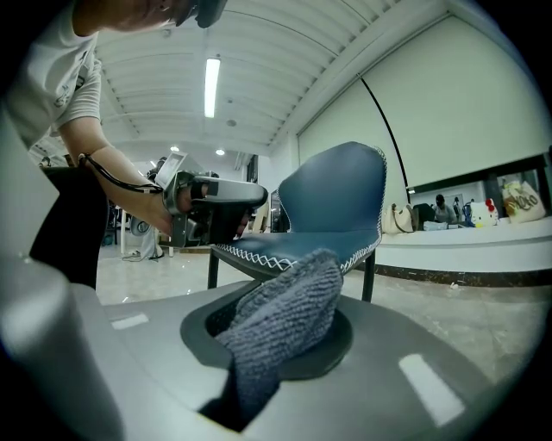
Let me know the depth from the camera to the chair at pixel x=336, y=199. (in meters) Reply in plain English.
The chair at pixel x=336, y=199 is at a depth of 0.434 metres.
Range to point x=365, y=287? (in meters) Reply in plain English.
From the viewpoint of this photo, point x=365, y=287 is 0.295 metres away.
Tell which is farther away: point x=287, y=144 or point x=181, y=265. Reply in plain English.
From the camera's viewpoint, the farther of point x=287, y=144 and point x=181, y=265 is point x=287, y=144.
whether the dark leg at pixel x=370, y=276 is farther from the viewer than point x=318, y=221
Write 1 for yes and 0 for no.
0
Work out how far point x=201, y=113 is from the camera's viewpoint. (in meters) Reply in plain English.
The camera sees point x=201, y=113 at a depth of 2.191 metres.
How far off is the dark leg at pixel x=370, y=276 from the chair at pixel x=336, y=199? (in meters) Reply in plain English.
A straight line from the chair at pixel x=336, y=199 to the dark leg at pixel x=370, y=276 would be 0.271 metres long.
